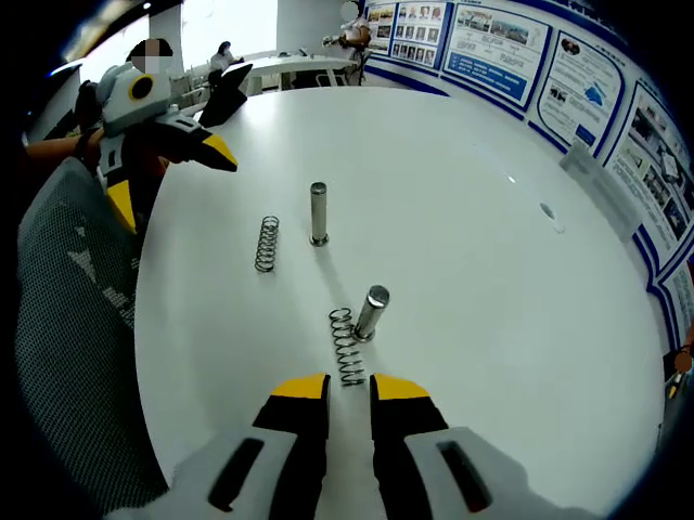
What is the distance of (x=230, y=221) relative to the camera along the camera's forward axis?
20.5cm

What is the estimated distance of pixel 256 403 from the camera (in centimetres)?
12.1

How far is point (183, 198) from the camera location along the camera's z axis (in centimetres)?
22.2

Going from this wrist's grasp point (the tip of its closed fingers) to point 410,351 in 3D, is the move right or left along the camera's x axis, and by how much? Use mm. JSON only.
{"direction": "right", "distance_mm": 38}

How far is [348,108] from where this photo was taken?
423 millimetres

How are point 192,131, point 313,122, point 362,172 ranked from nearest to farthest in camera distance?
point 192,131 → point 362,172 → point 313,122

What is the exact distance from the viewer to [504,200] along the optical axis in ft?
0.923

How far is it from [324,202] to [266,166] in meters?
0.163

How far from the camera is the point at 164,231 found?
0.191 m

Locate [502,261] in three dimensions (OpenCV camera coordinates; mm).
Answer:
(164, -6, 210)

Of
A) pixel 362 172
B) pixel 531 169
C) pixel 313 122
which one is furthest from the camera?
pixel 531 169

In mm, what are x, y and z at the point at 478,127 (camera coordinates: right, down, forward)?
(377, -414, 506)

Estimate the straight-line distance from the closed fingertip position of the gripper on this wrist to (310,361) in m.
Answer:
0.035

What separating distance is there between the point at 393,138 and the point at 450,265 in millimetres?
264

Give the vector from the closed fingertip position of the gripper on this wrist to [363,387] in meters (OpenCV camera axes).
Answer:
(0.004, 0.017, 0.010)

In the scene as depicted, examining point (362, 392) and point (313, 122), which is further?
point (313, 122)

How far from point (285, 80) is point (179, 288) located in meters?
3.398

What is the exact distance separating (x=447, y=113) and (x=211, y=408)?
79.2 cm

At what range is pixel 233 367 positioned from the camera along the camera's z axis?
0.433 feet

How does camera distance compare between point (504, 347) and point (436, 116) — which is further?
point (436, 116)

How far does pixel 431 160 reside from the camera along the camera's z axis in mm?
311

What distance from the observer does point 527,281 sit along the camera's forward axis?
0.199m

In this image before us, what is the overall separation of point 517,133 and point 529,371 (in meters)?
0.956

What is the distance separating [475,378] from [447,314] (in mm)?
58

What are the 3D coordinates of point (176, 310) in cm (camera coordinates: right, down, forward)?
(-14.6, 3.6, 14.7)

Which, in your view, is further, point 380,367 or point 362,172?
point 362,172

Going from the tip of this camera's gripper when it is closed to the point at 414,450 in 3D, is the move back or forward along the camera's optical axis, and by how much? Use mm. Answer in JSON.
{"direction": "back", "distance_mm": 77}
